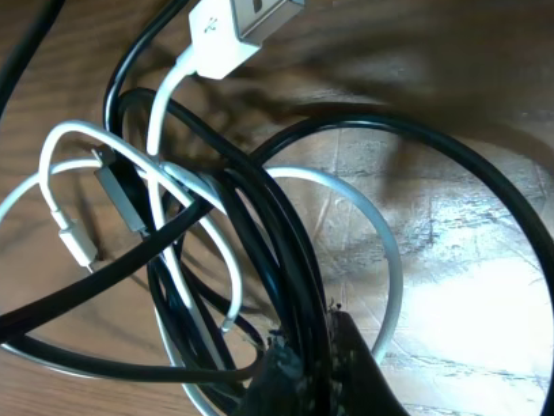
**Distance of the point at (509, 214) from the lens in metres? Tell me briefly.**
The camera depth at the point at (509, 214) is 0.105 m.

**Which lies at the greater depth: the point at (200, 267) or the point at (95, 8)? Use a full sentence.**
Of the pair the point at (200, 267) and the point at (95, 8), the one farther out is the point at (200, 267).

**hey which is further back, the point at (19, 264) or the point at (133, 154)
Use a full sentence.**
Between the point at (19, 264) and the point at (133, 154), the object deeper in the scene is the point at (19, 264).

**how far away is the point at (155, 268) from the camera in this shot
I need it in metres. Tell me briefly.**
The point at (155, 268) sits 0.139 m from the camera.

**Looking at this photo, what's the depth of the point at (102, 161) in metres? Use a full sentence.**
The camera sees the point at (102, 161) at a depth of 0.145 m.

